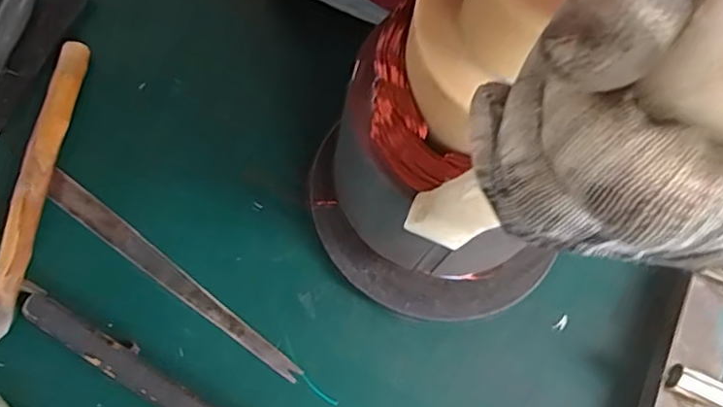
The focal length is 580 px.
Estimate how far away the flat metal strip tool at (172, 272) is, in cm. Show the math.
Edges: (51, 180), (299, 375)
Real size across the line of sight ≈ 24.3 cm
Size in pixels = √((299 - 51)² + (375 - 180)²) = 315 px
Depth = focal length · real size / size in pixels = 580 · 24.3 / 315 = 44.7 cm
